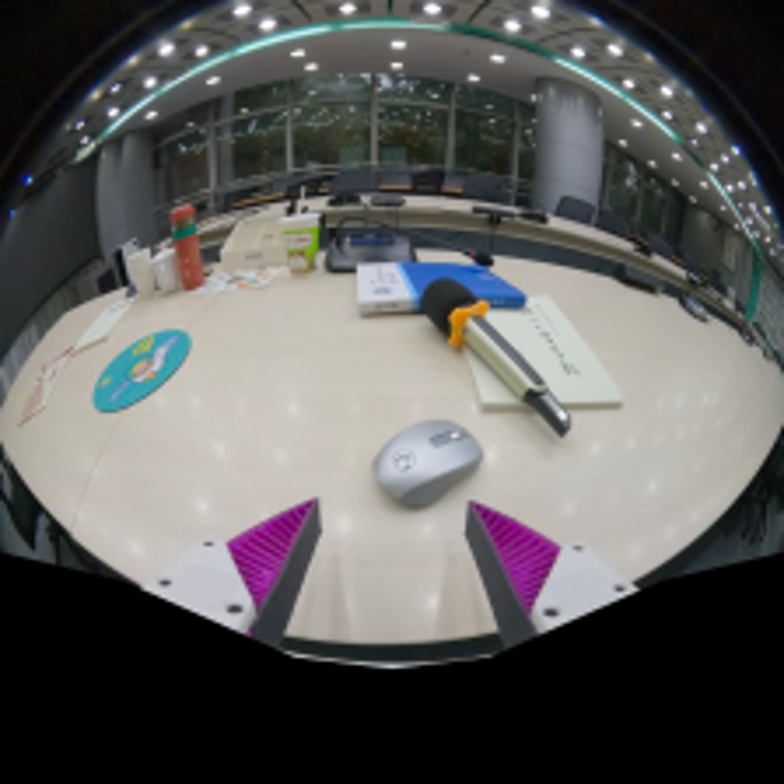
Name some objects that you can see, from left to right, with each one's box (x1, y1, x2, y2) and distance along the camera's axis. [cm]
1. white cup: [150, 248, 182, 294]; 56.3 cm
2. red bottle: [172, 203, 203, 290]; 51.0 cm
3. beige box: [220, 214, 287, 270]; 68.8 cm
4. blue book: [357, 262, 525, 315]; 51.1 cm
5. silver computer mouse: [374, 420, 483, 508]; 23.7 cm
6. black microphone: [420, 280, 570, 438]; 38.4 cm
7. white notebook: [462, 298, 623, 410]; 43.5 cm

